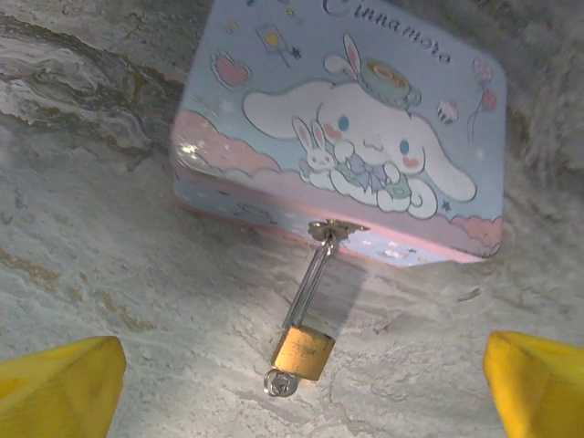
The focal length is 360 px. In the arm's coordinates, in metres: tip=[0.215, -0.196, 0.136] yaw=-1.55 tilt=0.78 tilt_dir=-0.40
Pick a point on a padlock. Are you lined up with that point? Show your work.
Padlock: pixel (301, 350)
Spot straight below the gripper: (220, 331)
Offset right in the image ≈ 0.043 m
Offset up in the image ≈ -0.010 m
Image right, in the arm's axes = (cos(yaw), sin(yaw)) = (cos(-1.55), sin(-1.55)) = (0.021, -1.000)
Image up, in the arm's axes = (-sin(yaw), cos(yaw)) = (1.000, 0.021)
Move = offset right × image right + offset up × image up = 0.043 × (0.021, -1.000) + (-0.010) × (1.000, 0.021) = (-0.009, -0.043) m
Goal = tip + move = (0.215, -0.196) + (-0.009, -0.043) = (0.206, -0.239) m
Distance to move = √((-0.009)² + (-0.043)²) = 0.044 m
Lined up (within 0.02 m)? 0.044 ≥ 0.02, so no
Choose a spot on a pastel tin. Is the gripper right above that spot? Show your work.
Pastel tin: pixel (365, 109)
Spot straight below the gripper: (220, 331)
Offset right in the image ≈ 0.052 m
Offset up in the image ≈ 0.108 m
Image right, in the arm's axes = (cos(yaw), sin(yaw)) = (cos(-1.55), sin(-1.55)) = (0.021, -1.000)
Image up, in the arm's axes = (-sin(yaw), cos(yaw)) = (1.000, 0.021)
Move = offset right × image right + offset up × image up = 0.052 × (0.021, -1.000) + 0.108 × (1.000, 0.021) = (0.109, -0.050) m
Goal = tip + move = (0.215, -0.196) + (0.109, -0.050) = (0.324, -0.246) m
Distance to move = √(0.109² + (-0.050)²) = 0.120 m
Lined up (within 0.02 m)? 0.120 ≥ 0.02, so no
